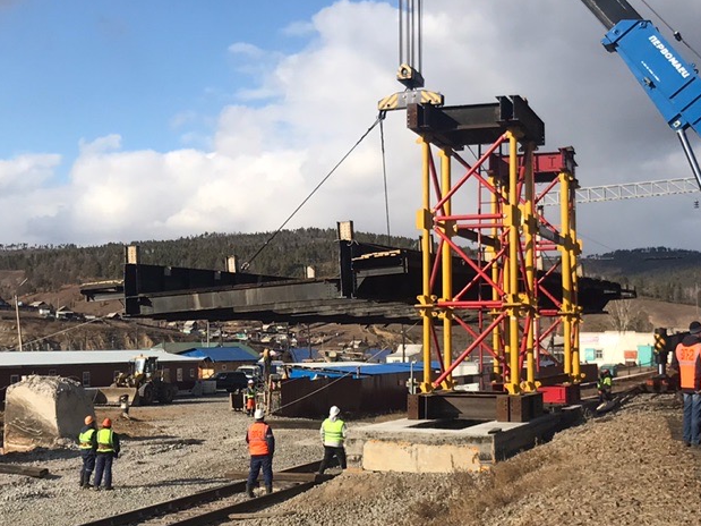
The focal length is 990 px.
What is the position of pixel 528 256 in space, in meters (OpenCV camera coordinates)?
(3.64, -0.12, 20.37)

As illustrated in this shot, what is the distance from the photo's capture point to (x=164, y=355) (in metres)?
69.9

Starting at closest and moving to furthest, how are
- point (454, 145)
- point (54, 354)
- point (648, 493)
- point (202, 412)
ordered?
point (648, 493) < point (454, 145) < point (202, 412) < point (54, 354)

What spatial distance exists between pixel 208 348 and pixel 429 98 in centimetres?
4955

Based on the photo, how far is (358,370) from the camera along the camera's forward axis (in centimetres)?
4035

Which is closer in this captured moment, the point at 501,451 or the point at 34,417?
the point at 501,451

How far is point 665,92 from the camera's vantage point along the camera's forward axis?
25890 mm

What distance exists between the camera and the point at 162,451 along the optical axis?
24970mm

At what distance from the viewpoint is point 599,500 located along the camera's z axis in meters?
9.50

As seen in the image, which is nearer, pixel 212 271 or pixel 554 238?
pixel 212 271

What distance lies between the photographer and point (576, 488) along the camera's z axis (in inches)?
411

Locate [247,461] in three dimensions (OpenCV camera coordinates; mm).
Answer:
(-2354, 4543, 22336)

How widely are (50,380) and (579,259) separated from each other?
13.9m

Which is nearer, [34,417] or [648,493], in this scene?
[648,493]

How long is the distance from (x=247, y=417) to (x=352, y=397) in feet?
14.2

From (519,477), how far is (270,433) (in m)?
4.62

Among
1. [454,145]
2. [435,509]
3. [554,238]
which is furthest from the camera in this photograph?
[554,238]

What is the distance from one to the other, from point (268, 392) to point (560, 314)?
11596 millimetres

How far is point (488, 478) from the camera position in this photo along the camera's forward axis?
13.4 meters

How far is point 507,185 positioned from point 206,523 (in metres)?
9.98

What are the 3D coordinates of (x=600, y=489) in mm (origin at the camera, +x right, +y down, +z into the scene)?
(2557, 2316, 10120)

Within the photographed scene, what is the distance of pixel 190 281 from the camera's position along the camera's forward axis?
62.2 feet

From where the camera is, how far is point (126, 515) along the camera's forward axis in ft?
45.9
